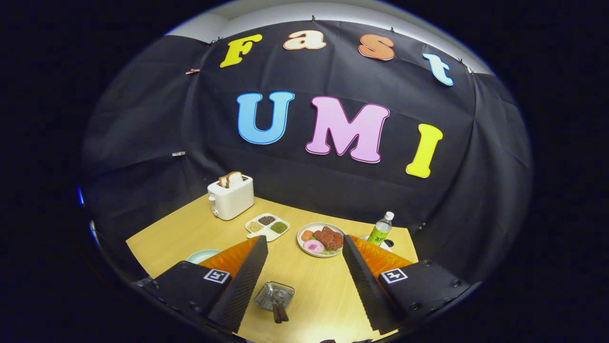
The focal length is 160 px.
the divided dish seen at (267, 226) camera range - 24.2 in.
depth of the spot at pixel (401, 267) - 2.6 in.
depth reading for the bottle seen at (381, 229) - 18.3 in.
the toaster seen at (231, 196) depth estimate - 24.0 in.
distance from camera to the food plate seen at (321, 238) - 22.0 in.
distance camera to the spot at pixel (368, 189) - 29.3 in.
the spot at pixel (336, 179) depth (from camera) - 30.0 in.
